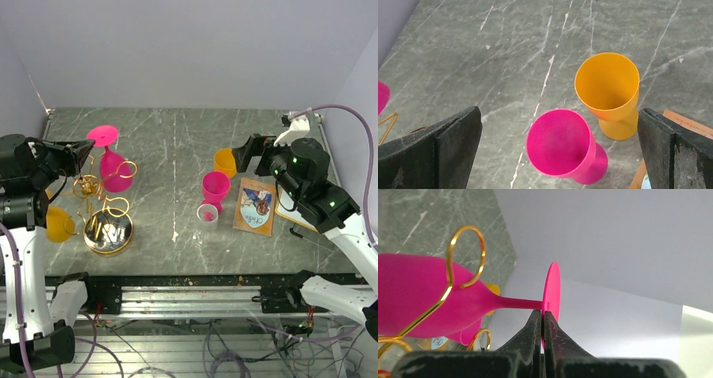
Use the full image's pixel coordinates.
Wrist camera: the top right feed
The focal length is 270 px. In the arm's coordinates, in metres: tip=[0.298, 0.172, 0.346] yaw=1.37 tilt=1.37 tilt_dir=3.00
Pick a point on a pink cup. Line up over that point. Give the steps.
Pink cup: at (564, 146)
Going straight down, the gripper lands at: (625, 180)
Error right in the picture ≈ -0.079 m
Error up in the picture ≈ 0.041 m
Picture right, in the arm's axes = (cos(yaw), sin(yaw)) = (cos(1.37), sin(1.37)) = (0.199, 0.980)
Picture up, in the arm's axes = (-sin(yaw), cos(yaw)) = (-0.980, 0.199)
Move = error right × picture right + error up × picture up = -0.079 × (0.199, 0.980) + 0.041 × (-0.980, 0.199) = (-0.056, -0.069) m
Target = tip + move = (0.298, 0.172) + (-0.056, -0.069) = (0.242, 0.103) m
Length of the move = √((-0.056)² + (-0.069)²) = 0.089 m
Already lined up (within 0.02 m)? 0.089 ≥ 0.02, so no
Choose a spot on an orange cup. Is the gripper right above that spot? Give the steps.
Orange cup: at (608, 92)
Going straight down, the gripper lands at: (625, 180)
Error right in the picture ≈ -0.007 m
Error up in the picture ≈ 0.122 m
Picture right, in the arm's axes = (cos(yaw), sin(yaw)) = (cos(1.37), sin(1.37)) = (0.199, 0.980)
Picture up, in the arm's axes = (-sin(yaw), cos(yaw)) = (-0.980, 0.199)
Move = error right × picture right + error up × picture up = -0.007 × (0.199, 0.980) + 0.122 × (-0.980, 0.199) = (-0.121, 0.017) m
Target = tip + move = (0.298, 0.172) + (-0.121, 0.017) = (0.177, 0.189) m
Length of the move = √((-0.121)² + 0.017²) = 0.122 m
Lined up (within 0.02 m)? 0.122 ≥ 0.02, so no
